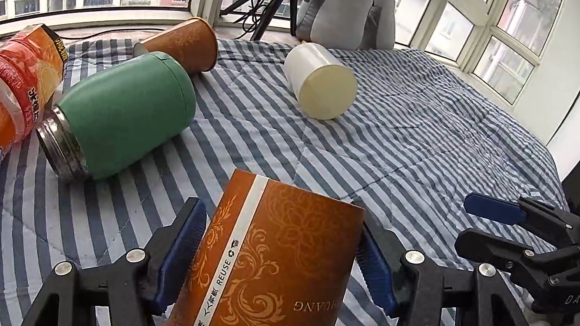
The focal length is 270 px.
Q1. I'm about to grab the white cup located at <323, 85>. How wide is it? Reply in plain English.
A1. The true width of the white cup located at <323, 85> is 67 mm.

Q2. camera to the white cup located at <323, 85> distance pls
Reply in plain English.
A2. Measured from the camera, the white cup located at <323, 85> is 294 mm away.

Q3. Which is further into the scene, the striped blanket located at <417, 142> or the green flask located at <127, 108>? Reply in plain English.
A3. As for the striped blanket located at <417, 142> and the green flask located at <127, 108>, the farther away is the striped blanket.

